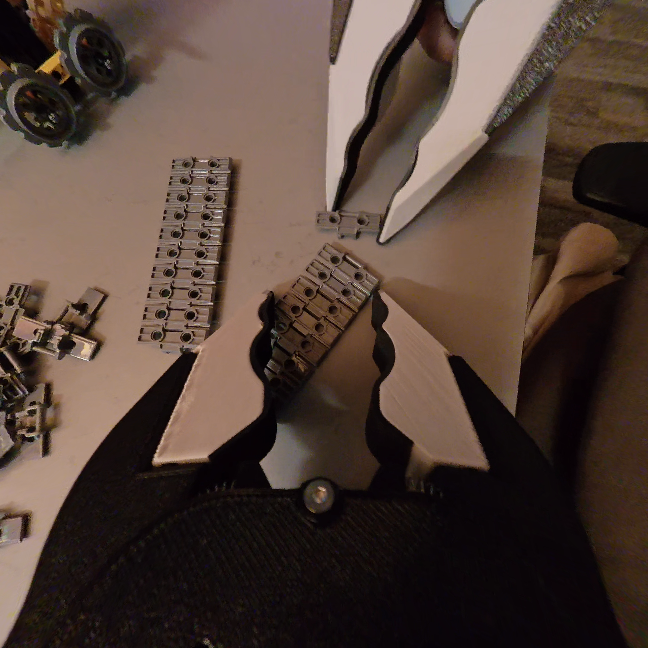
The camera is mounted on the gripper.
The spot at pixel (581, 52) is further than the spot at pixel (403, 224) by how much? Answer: 0.981 m
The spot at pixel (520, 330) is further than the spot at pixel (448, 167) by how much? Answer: 0.025 m
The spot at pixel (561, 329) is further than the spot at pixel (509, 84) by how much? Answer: 0.106 m
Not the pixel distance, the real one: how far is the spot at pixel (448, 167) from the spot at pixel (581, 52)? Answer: 1.777 m
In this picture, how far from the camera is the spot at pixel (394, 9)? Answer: 0.106 m
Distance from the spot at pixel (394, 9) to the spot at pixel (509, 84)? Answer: 0.054 m
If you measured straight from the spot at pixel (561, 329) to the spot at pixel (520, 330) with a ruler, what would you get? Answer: 0.096 m
